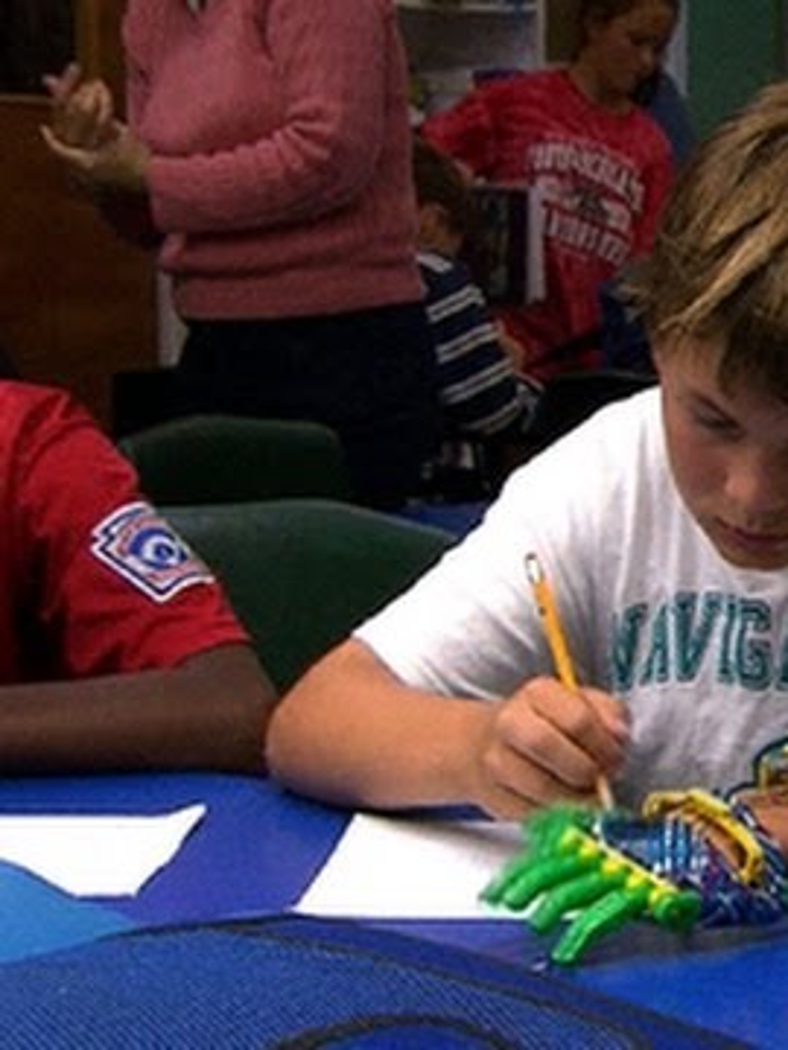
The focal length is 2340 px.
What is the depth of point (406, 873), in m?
1.220
